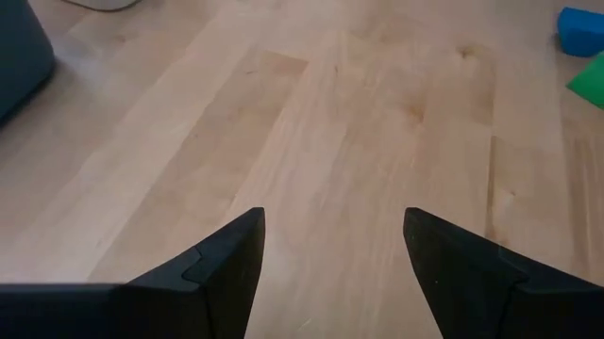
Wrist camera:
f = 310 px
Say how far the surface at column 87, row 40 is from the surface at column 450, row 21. roughly 30.4 cm
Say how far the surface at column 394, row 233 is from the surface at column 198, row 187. roughly 11.4 cm
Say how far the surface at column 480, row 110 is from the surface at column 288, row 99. roughly 13.8 cm
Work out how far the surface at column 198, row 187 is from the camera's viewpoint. roughly 17.7 cm
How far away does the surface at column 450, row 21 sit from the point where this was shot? roughly 27.0 cm
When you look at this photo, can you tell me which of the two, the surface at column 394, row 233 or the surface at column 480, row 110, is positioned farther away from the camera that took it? the surface at column 480, row 110
